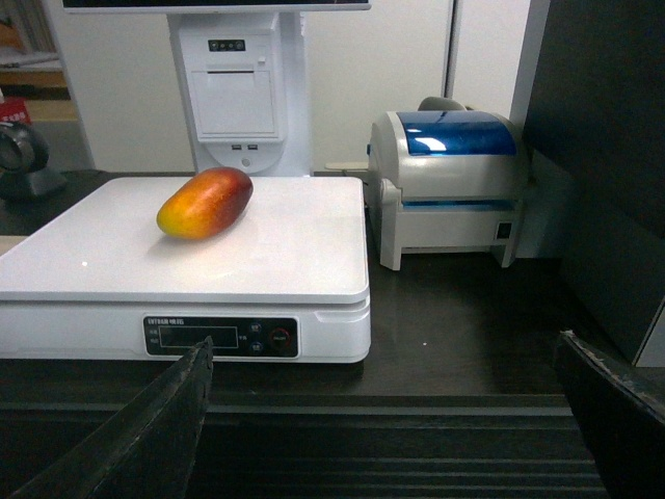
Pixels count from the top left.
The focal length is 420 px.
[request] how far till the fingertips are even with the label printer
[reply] 39.5 cm
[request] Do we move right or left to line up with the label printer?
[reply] right
